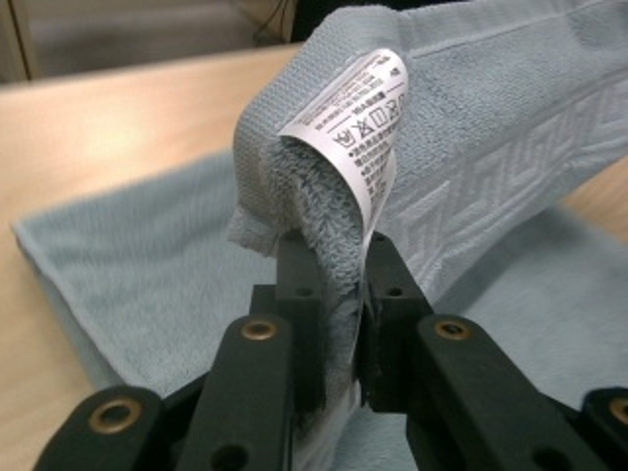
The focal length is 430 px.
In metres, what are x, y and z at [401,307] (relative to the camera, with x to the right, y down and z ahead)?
(0.016, 0.013, 0.079)

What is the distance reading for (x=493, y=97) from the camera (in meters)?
0.181

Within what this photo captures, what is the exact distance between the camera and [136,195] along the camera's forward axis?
0.251 meters

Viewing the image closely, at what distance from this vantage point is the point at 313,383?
3.11 inches

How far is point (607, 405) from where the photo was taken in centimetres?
6.0

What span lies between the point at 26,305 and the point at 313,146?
17.2 centimetres

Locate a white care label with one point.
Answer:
[360,122]

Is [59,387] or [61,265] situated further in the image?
[61,265]

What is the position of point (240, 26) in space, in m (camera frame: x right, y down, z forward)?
(-0.357, -1.007, 2.019)

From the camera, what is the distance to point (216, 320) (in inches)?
8.33

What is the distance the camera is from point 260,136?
110 mm

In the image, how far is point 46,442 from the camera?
0.157m

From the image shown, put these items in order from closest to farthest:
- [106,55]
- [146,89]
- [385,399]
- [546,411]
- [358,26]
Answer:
[546,411]
[385,399]
[358,26]
[146,89]
[106,55]

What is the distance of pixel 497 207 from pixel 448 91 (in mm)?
57

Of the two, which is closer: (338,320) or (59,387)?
(338,320)

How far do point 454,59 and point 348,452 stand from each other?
175 mm

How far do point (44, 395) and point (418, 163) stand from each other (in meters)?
0.173

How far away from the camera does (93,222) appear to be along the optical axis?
0.754 feet
